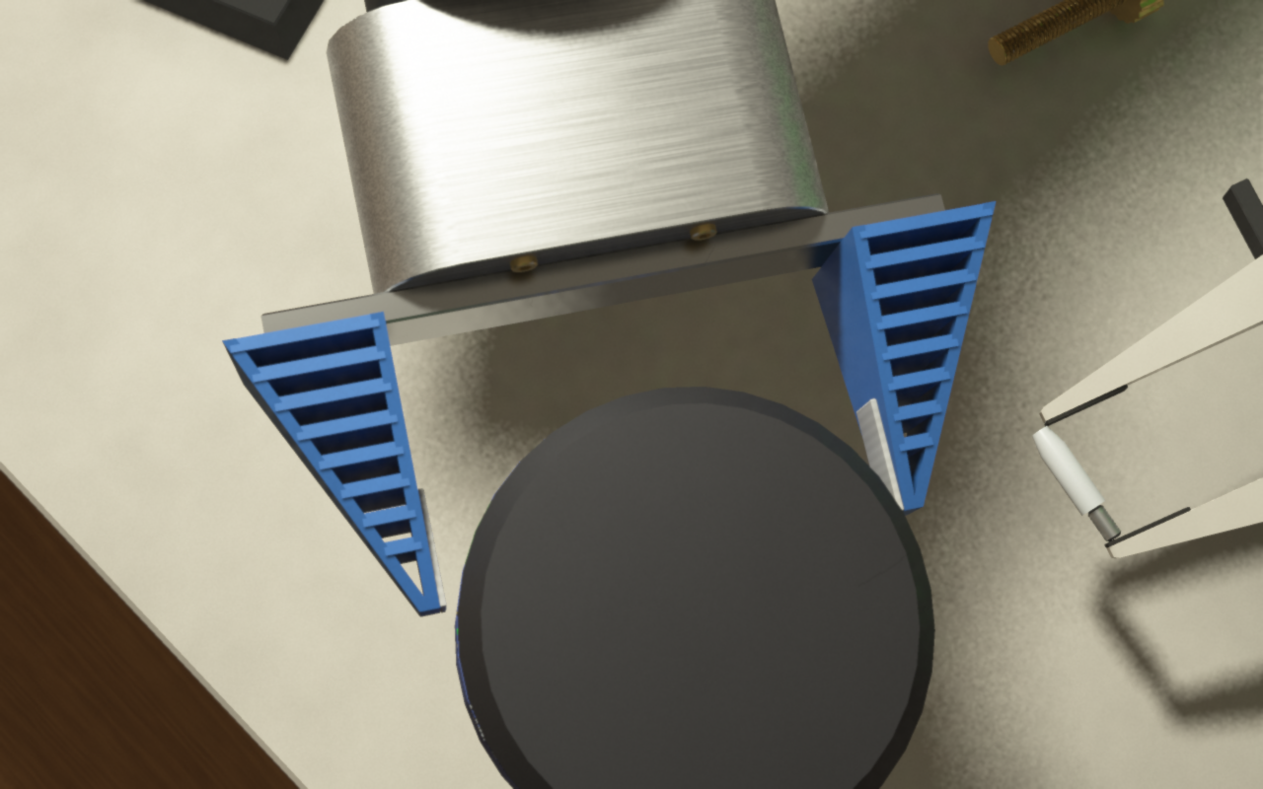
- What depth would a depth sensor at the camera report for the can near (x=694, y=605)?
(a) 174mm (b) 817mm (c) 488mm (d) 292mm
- (d)
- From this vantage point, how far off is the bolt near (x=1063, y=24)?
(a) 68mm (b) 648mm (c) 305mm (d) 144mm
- (b)
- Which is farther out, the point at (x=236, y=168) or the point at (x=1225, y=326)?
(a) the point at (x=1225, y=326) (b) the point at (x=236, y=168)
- (b)
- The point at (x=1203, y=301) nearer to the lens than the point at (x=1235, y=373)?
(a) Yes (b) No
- (a)
